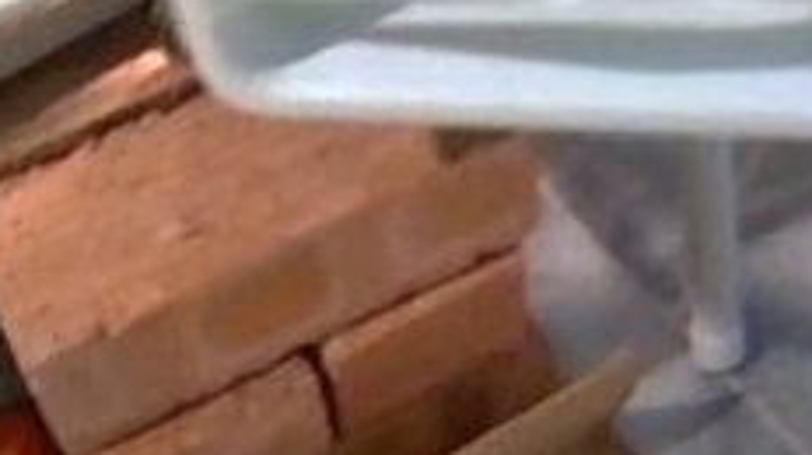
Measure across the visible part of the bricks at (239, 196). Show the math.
True size ≈ 10.6 cm
Edge pixels: (193, 100), (310, 343)
Size in the image = √((310 − 193)² + (343 − 100)²) = 270 px
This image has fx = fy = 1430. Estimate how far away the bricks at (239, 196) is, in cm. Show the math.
Depth = focal length × true size / size in the image = 1430 × 10.6 / 270 = 56.1 cm
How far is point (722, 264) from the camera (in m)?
0.653
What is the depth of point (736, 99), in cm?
38.4
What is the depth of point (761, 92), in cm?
38.2
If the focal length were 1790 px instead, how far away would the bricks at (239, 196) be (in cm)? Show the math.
Depth = focal length × true size / size in the image = 1790 × 10.6 / 270 = 70.3 cm
